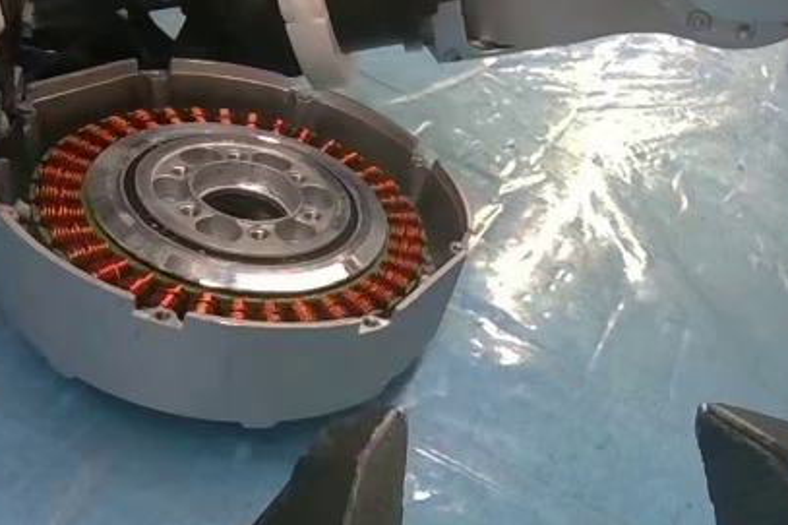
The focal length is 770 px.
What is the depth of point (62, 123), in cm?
15.7
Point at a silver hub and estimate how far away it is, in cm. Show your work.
Pixel: (233, 210)
Opposite edges: (87, 189), (386, 229)
Size in the image = √((386 - 87)² + (229 - 189)²) = 302 px
Physical size ≈ 5.9 cm
Distance = focal length × physical size / size in the image = 770 × 5.9 / 302 = 15.0 cm
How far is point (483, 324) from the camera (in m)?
0.197
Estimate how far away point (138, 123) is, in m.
0.164
